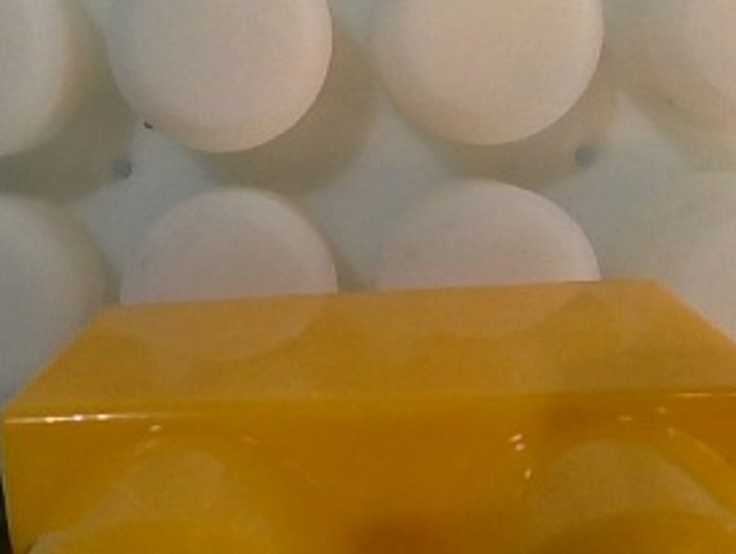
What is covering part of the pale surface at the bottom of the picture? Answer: A shiny yellow block
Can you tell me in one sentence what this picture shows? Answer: It is a close-up of a shiny yellow toy-brick-like block in front of a whitish surface covered in rows of round studs.
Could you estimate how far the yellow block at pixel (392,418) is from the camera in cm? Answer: 8 centimetres
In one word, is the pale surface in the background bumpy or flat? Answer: Bumpy
